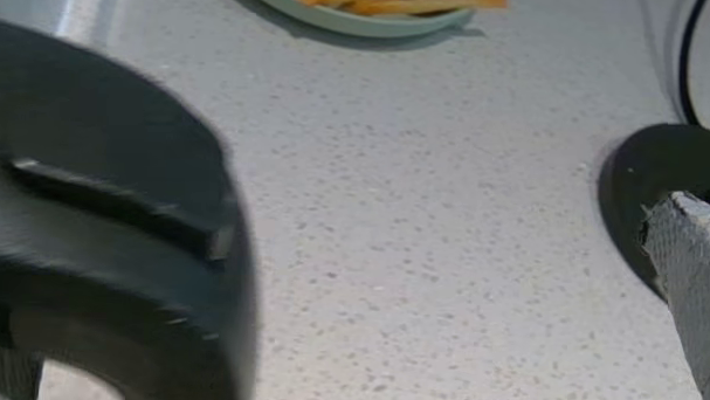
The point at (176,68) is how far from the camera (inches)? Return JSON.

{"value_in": 16.1}

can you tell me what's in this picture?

a close view of a pale speckled counter with a big dark gripper part on the left, a grey finger and a round black object with a cable on the right, and part of a pale green dish holding something orange at the top.

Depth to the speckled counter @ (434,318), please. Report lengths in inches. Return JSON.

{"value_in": 14.1}

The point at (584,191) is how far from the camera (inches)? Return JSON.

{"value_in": 17.6}

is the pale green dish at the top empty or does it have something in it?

it has something in it

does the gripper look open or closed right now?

it looks open, with a wide gap between the dark part on the left and the grey finger on the right.

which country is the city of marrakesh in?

marrakesh is in morocco.

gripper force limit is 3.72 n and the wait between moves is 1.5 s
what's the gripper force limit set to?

the gripper force limit is 3.72 n.

